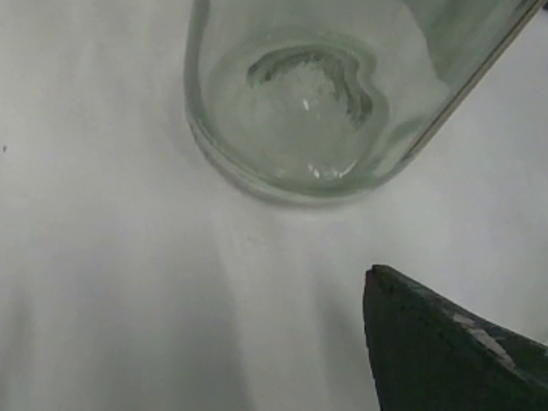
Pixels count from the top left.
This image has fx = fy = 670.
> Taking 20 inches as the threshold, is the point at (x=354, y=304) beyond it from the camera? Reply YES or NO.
NO.
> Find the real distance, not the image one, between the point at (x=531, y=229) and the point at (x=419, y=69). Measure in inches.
Approximately 3.8 inches.
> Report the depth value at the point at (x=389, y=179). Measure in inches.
Approximately 8.8 inches.
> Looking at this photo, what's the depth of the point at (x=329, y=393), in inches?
Approximately 7.8 inches.
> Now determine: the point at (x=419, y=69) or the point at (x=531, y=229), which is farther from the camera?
The point at (x=531, y=229).
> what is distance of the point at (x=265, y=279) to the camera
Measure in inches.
Approximately 8.2 inches.
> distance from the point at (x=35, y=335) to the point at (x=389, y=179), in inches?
Approximately 4.7 inches.
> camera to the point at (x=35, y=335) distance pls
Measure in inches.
Approximately 7.4 inches.
